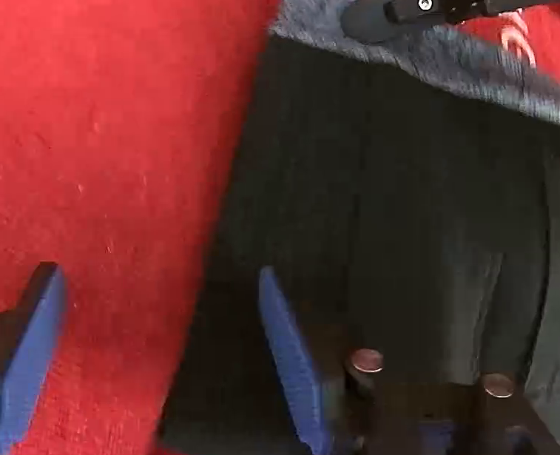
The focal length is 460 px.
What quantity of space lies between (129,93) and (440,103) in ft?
0.391

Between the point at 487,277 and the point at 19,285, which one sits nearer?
the point at 19,285

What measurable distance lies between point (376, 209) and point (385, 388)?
0.077 metres

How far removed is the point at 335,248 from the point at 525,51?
0.614 ft

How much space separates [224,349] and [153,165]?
6.0 centimetres

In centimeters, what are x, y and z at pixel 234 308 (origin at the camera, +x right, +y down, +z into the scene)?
(-1.3, 2.4, 13.4)

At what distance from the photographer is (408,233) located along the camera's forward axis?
6.01 inches

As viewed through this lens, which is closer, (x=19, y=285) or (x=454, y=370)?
(x=19, y=285)

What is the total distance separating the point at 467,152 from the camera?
16.9 cm

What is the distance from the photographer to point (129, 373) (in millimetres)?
124

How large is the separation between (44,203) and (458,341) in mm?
144

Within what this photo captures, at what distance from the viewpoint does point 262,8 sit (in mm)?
160

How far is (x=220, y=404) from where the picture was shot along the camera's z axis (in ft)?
0.418

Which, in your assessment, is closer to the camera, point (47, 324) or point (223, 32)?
point (47, 324)

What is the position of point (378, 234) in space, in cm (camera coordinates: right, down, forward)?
(3.3, 0.3, 14.9)

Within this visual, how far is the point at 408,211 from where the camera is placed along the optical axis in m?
0.154

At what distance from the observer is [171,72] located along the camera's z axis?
13.9cm

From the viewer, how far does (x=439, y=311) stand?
5.93 inches

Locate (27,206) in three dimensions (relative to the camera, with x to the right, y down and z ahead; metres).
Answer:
(-0.069, -0.004, 0.112)

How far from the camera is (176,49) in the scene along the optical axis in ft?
0.462

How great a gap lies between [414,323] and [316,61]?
0.098 m
